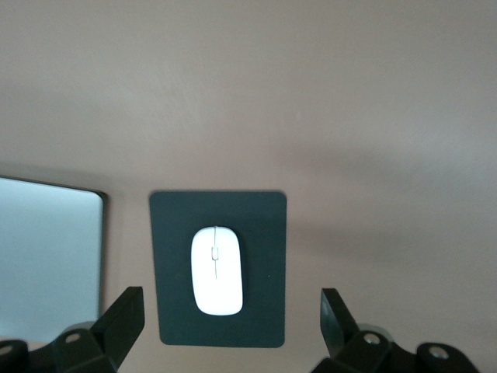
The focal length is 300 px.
Operator check: the mouse @ <216, 264> left or right of TCP?
Answer:
left
How much more must the gripper move forward for its fingers to be level with the mouse @ <216, 264>? Roughly is fine.
Answer:
18 cm
